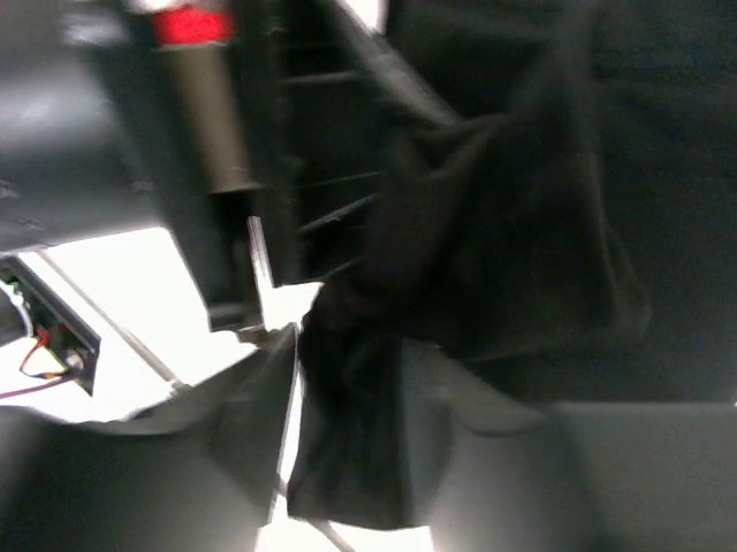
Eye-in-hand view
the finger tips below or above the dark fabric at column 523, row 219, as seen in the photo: Below.
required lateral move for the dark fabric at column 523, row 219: Right.
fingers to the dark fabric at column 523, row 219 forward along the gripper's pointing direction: 24 mm.
